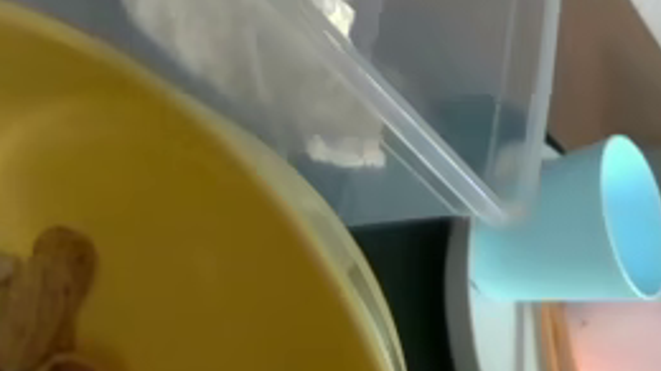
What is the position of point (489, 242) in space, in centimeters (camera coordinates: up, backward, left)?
(-2.7, -39.0, -7.6)

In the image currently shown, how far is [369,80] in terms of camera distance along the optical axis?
205mm

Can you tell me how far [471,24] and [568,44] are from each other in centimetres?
30.3

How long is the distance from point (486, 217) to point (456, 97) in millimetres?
72

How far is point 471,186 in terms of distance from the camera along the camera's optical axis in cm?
23.4

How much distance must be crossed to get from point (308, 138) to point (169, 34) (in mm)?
53

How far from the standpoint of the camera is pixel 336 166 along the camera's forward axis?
0.26 metres

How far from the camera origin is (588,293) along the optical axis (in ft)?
1.22

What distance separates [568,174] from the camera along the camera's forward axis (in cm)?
36.6

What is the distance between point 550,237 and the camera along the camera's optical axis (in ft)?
1.20

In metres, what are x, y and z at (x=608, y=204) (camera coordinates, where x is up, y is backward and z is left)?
(-0.010, -0.405, -0.141)

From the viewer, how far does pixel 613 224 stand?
0.41 m

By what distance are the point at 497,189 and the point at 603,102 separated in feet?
1.37

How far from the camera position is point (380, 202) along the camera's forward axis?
0.27 m

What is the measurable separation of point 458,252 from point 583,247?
0.06 meters

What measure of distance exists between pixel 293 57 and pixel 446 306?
0.694 ft

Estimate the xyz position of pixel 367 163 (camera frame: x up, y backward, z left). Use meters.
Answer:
(0.007, -0.256, -0.012)

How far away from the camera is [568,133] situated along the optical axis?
1.853 ft
